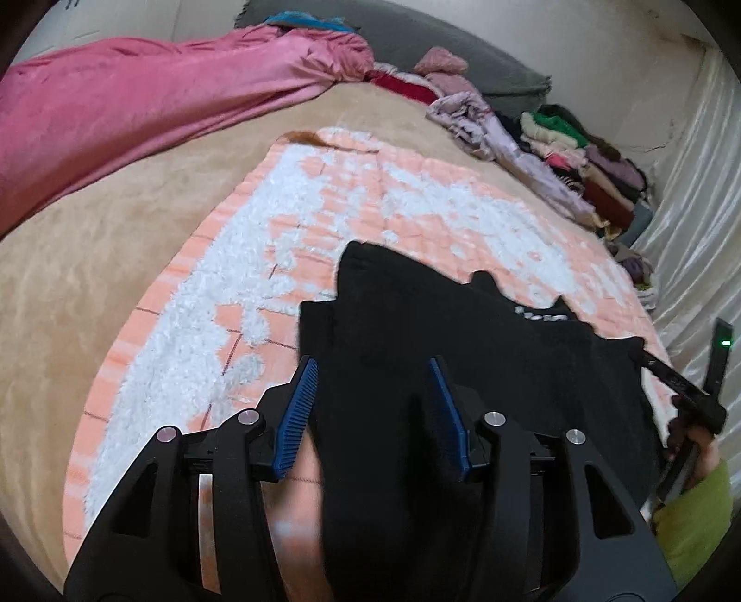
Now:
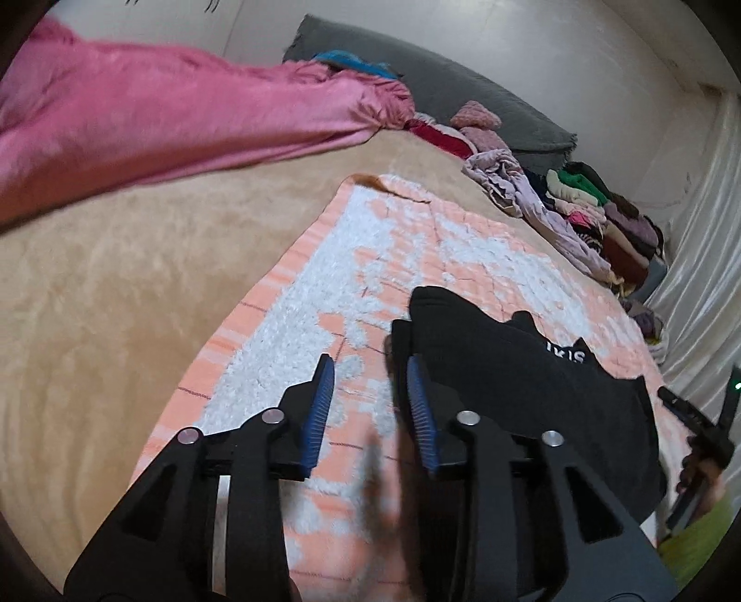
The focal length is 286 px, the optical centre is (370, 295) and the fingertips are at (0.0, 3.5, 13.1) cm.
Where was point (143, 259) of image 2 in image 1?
[59, 276]
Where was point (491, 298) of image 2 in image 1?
[445, 256]
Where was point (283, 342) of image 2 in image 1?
[175, 348]
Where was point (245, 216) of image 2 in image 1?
[156, 203]
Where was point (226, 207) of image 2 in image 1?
[139, 197]
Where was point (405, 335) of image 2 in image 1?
[322, 320]
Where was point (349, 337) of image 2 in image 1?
[245, 332]
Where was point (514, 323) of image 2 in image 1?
[476, 286]
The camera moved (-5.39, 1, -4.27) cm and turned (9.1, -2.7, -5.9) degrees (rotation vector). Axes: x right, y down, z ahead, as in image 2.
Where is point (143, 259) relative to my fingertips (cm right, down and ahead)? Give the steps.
Same point in image 1: (59, 276)
Lens distortion: too large to triangulate
Depth ≈ 17.8 cm
Right of the camera ≈ -18.5 cm
Down from the camera ≈ -3.0 cm
From the fingertips = (right, down, depth) - fingertips = (-18.5, -3.0, 17.8) - (0.0, 3.5, 13.1) = (-18.5, -6.5, 4.7) cm
Between the fingers? no
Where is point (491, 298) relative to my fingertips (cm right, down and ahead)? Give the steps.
Same point in image 1: (445, 256)
Lens distortion: too large to triangulate
Depth ≈ 32.2 cm
Right of the camera ≈ 14.6 cm
Down from the camera ≈ 0.4 cm
From the fingertips = (right, down, depth) - fingertips = (14.6, 0.4, 32.2) - (0.0, 3.5, 13.1) = (14.6, -3.1, 19.1) cm
Between the fingers? no
